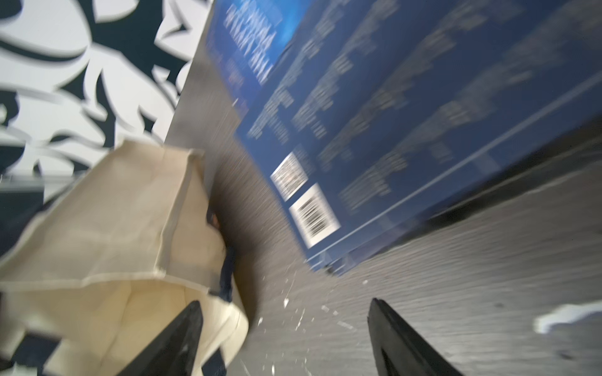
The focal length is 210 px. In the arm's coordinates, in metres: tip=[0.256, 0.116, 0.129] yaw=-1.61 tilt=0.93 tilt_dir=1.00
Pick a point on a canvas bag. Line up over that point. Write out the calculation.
Canvas bag: at (113, 259)
Spot straight below the gripper: (400, 252)
Error right in the image ≈ -0.226 m
Error up in the image ≈ -0.028 m
Image right, in the arm's axes = (cos(yaw), sin(yaw)) = (cos(-1.61), sin(-1.61)) = (-0.039, -0.999)
Image up, in the arm's axes = (-sin(yaw), cos(yaw)) = (0.999, -0.039)
Move = error right × image right + error up × image up = -0.226 × (-0.039, -0.999) + (-0.028) × (0.999, -0.039) = (-0.019, 0.227) m
Target = tip + move = (0.256, 0.116) + (-0.019, 0.227) = (0.237, 0.343) m
Distance to move = √((-0.019)² + 0.227²) = 0.228 m
Already lined up (within 0.02 m)? 0.228 ≥ 0.02, so no
